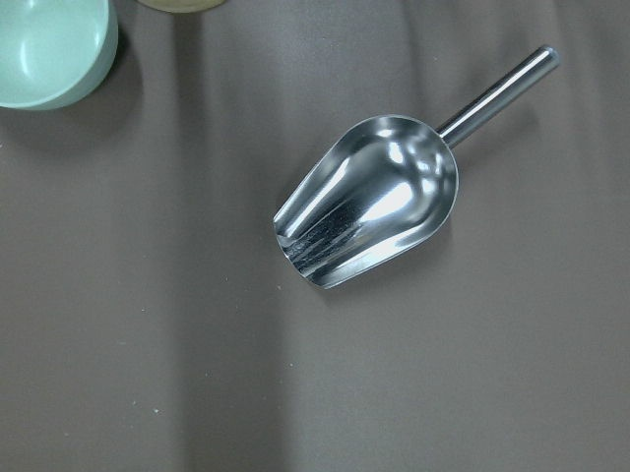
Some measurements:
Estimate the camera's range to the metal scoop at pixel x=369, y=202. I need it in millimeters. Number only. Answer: 351
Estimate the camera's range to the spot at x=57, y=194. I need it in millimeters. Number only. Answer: 382
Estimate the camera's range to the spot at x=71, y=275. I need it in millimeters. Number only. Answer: 379
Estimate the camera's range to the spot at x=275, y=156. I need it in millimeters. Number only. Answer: 372
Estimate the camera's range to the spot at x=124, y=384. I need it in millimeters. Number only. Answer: 372
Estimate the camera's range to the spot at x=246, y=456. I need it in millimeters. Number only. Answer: 364
